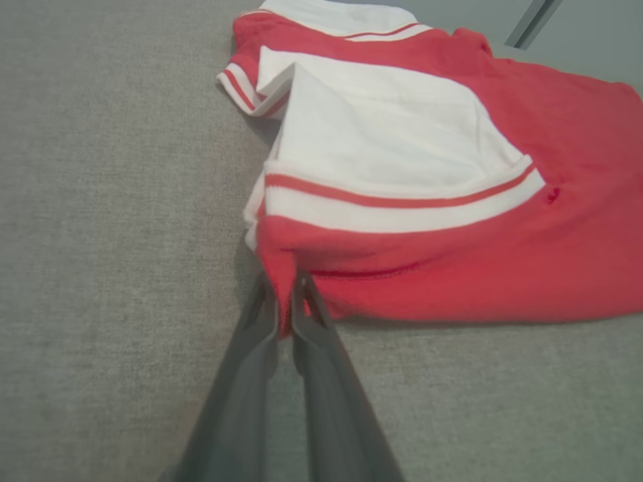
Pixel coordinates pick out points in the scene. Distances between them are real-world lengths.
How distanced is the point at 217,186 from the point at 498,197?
5.01 inches

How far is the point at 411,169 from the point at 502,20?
74.5 cm

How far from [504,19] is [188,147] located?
2.590 feet

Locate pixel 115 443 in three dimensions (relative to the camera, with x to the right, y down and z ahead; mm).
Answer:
(-57, 57, 83)

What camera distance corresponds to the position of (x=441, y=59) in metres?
0.25

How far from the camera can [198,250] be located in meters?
0.12

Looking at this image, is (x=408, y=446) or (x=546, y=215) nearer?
(x=408, y=446)

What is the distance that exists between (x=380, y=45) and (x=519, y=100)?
0.10m

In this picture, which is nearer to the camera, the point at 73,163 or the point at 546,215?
the point at 73,163

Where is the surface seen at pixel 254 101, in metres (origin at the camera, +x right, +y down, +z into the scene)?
(-0.035, -0.072, 0.169)

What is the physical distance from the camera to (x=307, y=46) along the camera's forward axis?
0.656 ft

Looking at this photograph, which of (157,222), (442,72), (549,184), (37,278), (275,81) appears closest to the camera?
(37,278)

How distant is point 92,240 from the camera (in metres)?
0.11

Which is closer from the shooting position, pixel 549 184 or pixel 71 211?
pixel 71 211

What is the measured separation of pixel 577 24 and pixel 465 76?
2.351ft

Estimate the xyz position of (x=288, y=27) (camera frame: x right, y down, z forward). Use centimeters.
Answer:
(-2.0, -13.0, 20.3)

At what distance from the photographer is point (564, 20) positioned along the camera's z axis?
0.71 metres

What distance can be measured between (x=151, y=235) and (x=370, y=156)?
0.09 m

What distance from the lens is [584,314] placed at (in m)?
0.16

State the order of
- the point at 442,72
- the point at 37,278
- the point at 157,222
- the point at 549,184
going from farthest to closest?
the point at 442,72
the point at 549,184
the point at 157,222
the point at 37,278

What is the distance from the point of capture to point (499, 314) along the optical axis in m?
0.14

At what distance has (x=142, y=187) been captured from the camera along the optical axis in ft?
0.41

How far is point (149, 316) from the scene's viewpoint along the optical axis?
102 mm
